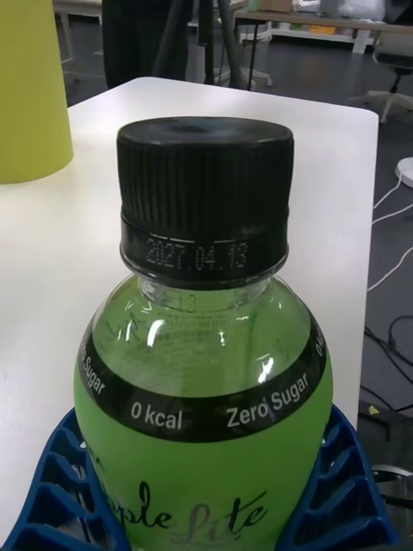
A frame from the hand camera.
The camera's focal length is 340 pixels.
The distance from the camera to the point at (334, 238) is 0.405m.
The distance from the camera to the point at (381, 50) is 2.645m.
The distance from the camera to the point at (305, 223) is 0.424m.
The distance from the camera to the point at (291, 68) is 4.342m.
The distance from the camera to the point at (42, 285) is 0.325m.
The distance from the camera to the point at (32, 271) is 0.338m.
